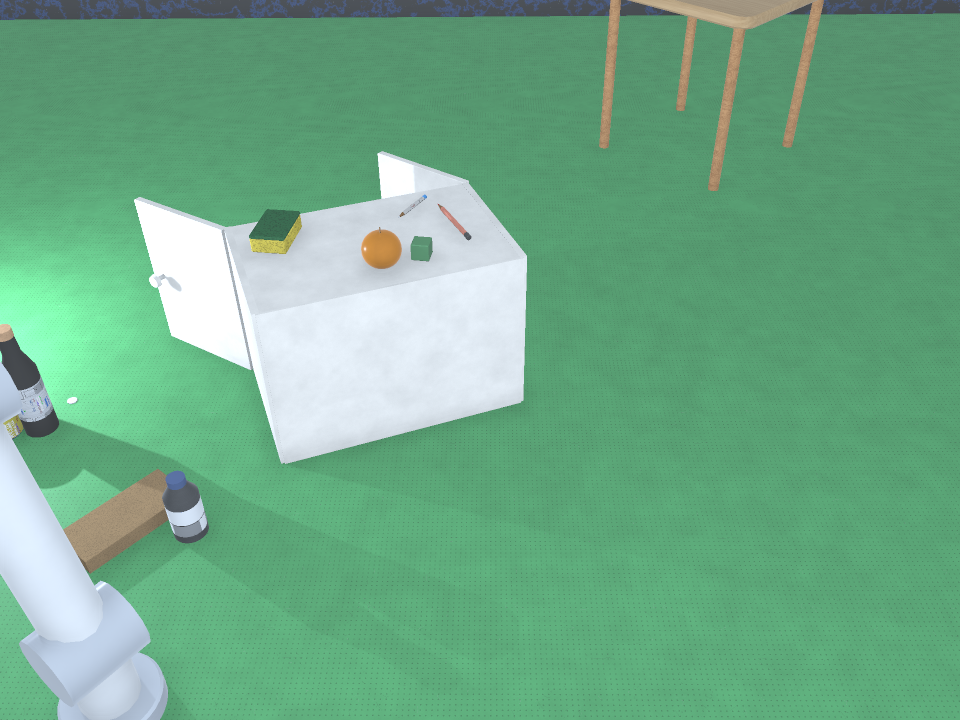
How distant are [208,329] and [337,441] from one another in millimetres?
413

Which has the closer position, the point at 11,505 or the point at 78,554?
the point at 11,505

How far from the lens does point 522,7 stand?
358.3cm

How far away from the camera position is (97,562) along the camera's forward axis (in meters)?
1.44

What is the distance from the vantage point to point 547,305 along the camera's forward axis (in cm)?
201.8

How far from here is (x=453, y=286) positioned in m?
1.54

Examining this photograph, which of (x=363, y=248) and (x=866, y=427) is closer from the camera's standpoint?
(x=363, y=248)

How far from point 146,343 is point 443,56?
1.80 metres

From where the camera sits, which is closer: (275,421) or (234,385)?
(275,421)

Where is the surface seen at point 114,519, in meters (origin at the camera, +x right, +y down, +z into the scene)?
(-0.604, 0.264, 1.492)

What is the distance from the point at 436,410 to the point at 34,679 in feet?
2.54

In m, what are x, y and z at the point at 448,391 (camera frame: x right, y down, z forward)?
(-0.058, 0.058, 1.673)

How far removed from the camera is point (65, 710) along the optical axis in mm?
1217

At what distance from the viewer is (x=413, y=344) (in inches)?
62.12

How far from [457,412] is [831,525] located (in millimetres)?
685

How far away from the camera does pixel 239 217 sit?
92.31 inches

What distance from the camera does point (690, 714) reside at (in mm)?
1242
